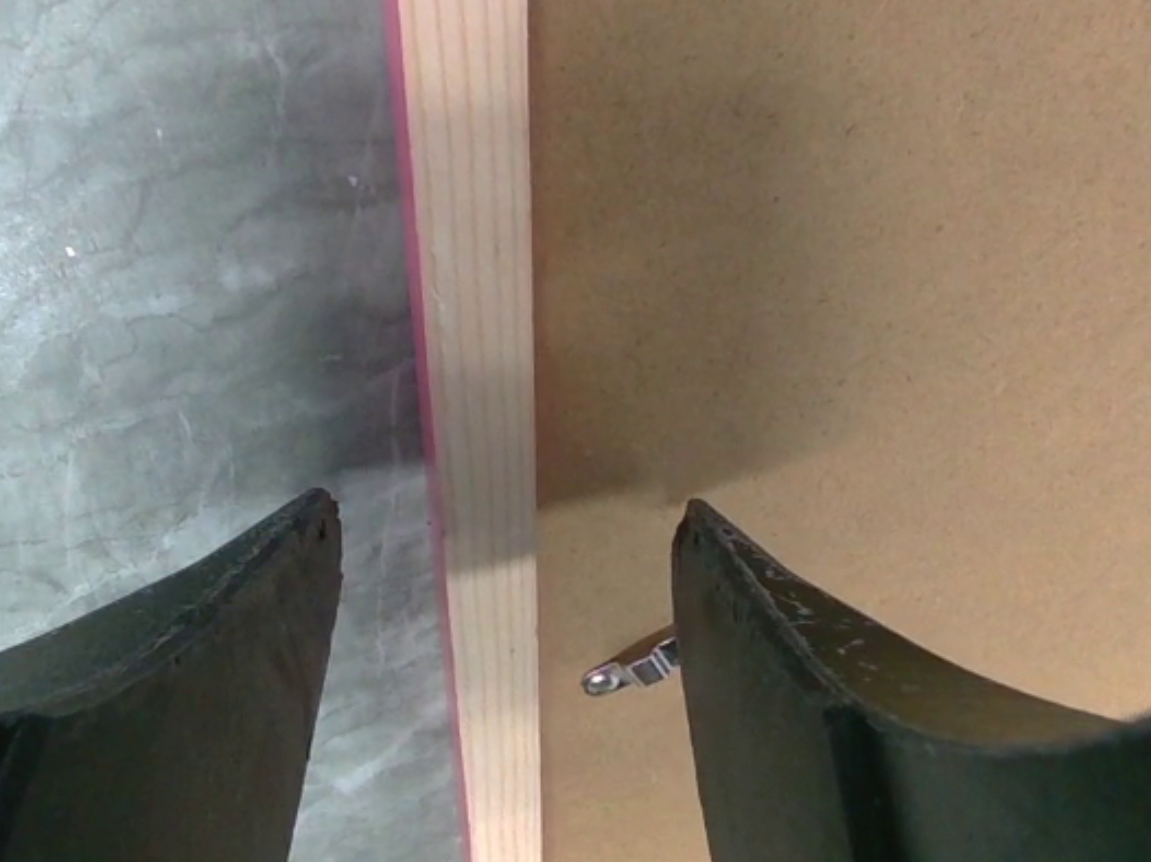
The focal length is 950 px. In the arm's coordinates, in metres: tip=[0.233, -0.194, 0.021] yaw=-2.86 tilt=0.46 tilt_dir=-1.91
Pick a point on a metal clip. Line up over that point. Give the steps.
Metal clip: at (640, 668)
Going straight down, the gripper lands at: (497, 493)
Gap right in the image ~ 0.027 m
Gap up in the image ~ -0.043 m
Image right, in the arm's axes = (cos(yaw), sin(yaw)) = (cos(-2.86), sin(-2.86)) = (-0.961, -0.278)
Image up, in the arm's axes = (-sin(yaw), cos(yaw)) = (0.278, -0.961)
Move = gap right * image right + gap up * image up = 0.027 * (-0.961, -0.278) + (-0.043) * (0.278, -0.961) = (-0.038, 0.034) m
Target = tip + move = (0.233, -0.194) + (-0.038, 0.034) = (0.195, -0.160) m
Distance to move = sqrt((-0.038)**2 + 0.034**2) = 0.051 m
Lined up to begin with (within 0.02 m)? 0.051 >= 0.02, so no
